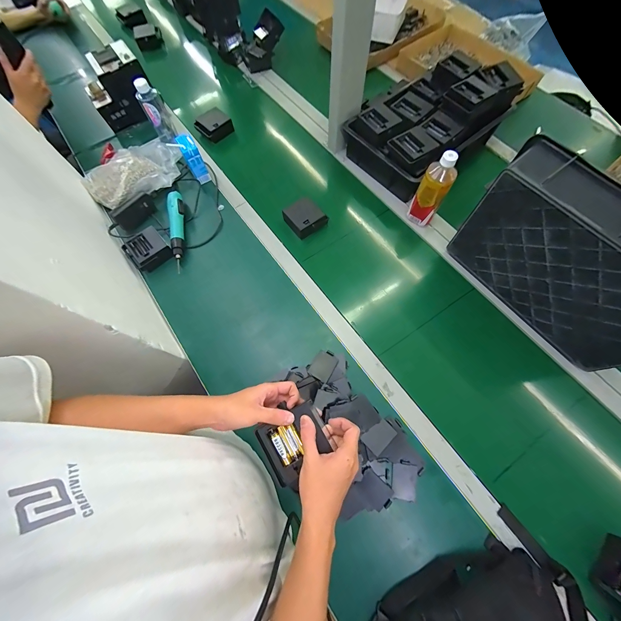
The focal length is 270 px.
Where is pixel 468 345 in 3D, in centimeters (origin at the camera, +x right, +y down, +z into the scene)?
(44.1, 9.8, 76.7)

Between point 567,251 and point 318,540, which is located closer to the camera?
point 318,540

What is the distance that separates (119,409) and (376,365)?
0.461m

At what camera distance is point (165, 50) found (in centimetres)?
112.7

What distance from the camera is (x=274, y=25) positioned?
95.8cm

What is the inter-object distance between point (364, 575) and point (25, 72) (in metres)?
1.432

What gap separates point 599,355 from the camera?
0.519 metres

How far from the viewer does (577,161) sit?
444 millimetres

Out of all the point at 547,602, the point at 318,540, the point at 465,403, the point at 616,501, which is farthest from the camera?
the point at 465,403

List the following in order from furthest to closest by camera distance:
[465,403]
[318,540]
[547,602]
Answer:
[465,403]
[547,602]
[318,540]

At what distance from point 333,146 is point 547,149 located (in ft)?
1.729

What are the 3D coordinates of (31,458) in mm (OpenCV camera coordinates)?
(-204, 108, 201)

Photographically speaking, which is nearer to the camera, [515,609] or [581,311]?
[515,609]

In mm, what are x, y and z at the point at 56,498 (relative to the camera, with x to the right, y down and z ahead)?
(-180, 133, 194)

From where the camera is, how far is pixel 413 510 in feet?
1.639

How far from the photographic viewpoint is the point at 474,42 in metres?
1.024

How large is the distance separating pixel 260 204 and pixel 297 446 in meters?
0.897

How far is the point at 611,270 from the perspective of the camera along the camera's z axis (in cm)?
42.1

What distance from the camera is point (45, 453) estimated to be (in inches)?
8.24

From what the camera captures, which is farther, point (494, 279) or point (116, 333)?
point (494, 279)

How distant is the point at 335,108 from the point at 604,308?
0.727 m

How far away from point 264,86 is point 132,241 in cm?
83.0

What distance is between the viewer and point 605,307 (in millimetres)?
460
